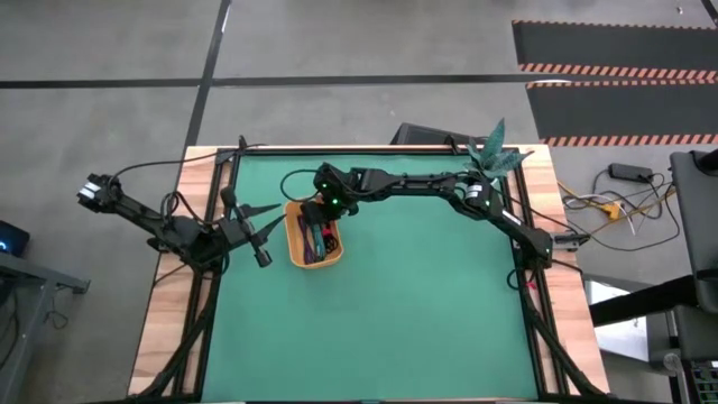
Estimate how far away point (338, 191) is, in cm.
87.1
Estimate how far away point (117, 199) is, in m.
0.772
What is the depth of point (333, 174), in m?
0.841
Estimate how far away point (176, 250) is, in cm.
73.3
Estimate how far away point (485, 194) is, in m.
0.782
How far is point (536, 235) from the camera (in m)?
0.907
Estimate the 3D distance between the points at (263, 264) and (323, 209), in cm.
24.3
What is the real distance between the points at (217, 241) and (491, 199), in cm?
59.3
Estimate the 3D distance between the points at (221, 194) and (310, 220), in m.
0.227
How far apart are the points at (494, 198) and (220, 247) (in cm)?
59.9
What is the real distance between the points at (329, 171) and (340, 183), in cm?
4.1
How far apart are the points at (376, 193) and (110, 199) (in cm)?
58.1
